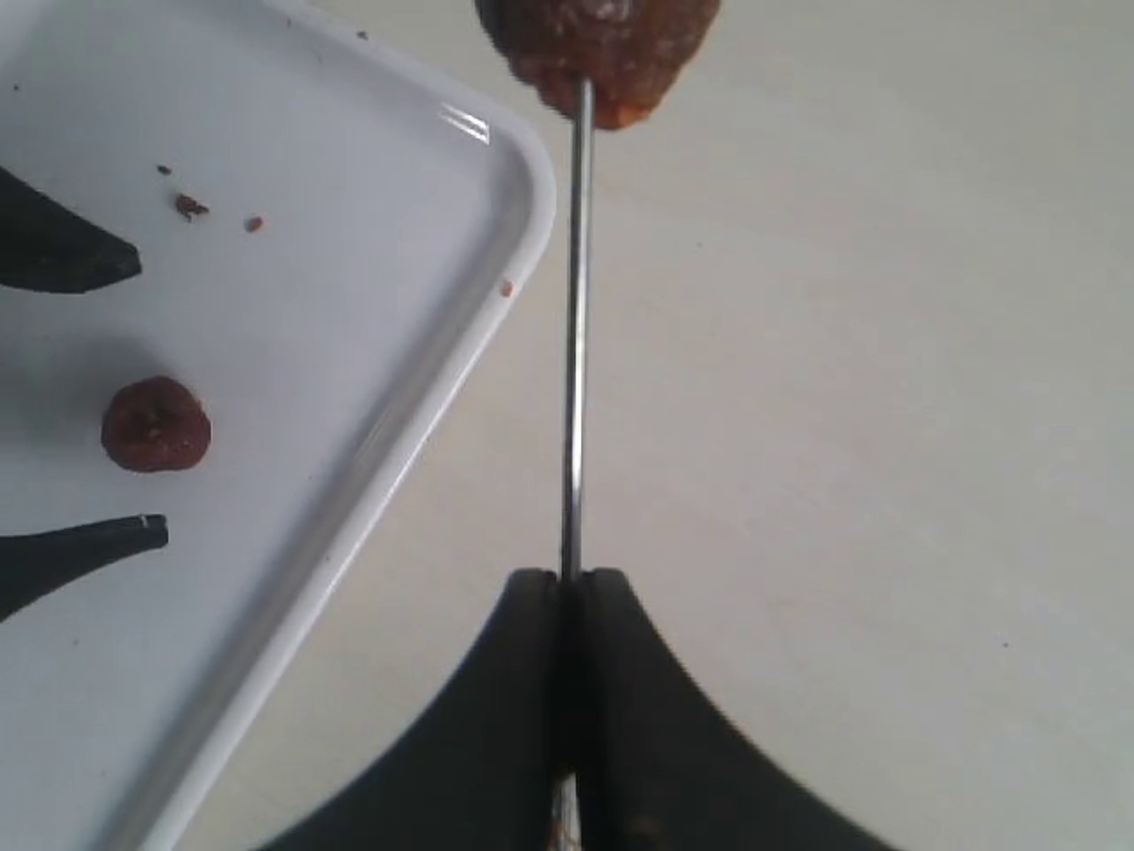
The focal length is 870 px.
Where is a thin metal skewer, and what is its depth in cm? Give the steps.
Pixel: (585, 123)
Endpoints: (570, 580), (584, 81)
Apparent size = √((584 - 570)² + (580 - 81)²) = 499 px
Physical size ≈ 6.1 cm
Distance from the camera = focal length × physical size / apparent size = 870 × 6.1 / 499 = 10.6 cm
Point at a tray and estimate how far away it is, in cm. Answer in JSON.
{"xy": [328, 328], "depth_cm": 23.0}
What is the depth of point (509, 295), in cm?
21.8
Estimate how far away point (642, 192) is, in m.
0.231
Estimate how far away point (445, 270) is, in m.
0.230
